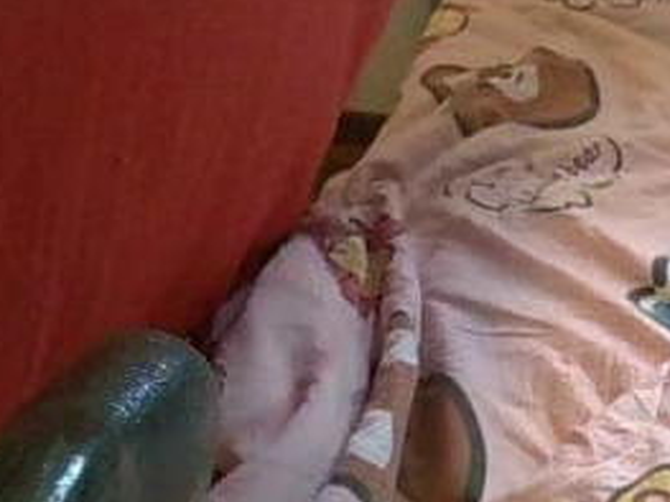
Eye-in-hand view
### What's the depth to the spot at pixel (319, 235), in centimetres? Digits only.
75.7

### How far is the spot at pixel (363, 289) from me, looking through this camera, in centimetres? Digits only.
68.5

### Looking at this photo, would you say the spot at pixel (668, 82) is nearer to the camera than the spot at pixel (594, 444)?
no

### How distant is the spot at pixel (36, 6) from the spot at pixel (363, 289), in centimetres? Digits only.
39.9

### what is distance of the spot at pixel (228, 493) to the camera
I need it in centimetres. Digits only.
45.7

